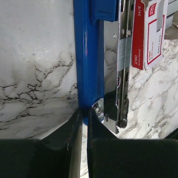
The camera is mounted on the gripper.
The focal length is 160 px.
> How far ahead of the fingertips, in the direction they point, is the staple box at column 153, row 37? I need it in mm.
59
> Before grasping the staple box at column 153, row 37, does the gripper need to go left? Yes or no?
no
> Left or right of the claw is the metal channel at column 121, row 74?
right
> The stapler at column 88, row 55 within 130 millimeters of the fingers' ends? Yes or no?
yes
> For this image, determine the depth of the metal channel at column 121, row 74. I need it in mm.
120
